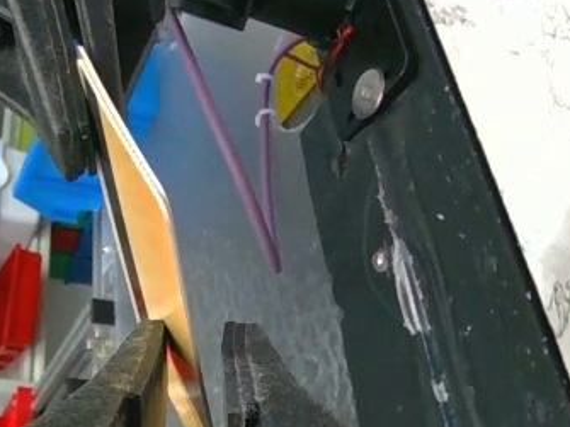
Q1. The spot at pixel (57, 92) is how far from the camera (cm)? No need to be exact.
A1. 14 centimetres

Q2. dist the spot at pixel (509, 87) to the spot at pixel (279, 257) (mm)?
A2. 195 millimetres

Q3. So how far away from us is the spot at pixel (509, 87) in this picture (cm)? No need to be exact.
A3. 35 centimetres

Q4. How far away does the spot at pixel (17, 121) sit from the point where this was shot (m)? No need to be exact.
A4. 2.43 metres

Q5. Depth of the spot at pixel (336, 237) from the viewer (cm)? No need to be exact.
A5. 44 centimetres

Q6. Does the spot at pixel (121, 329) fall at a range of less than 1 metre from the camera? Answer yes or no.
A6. Yes

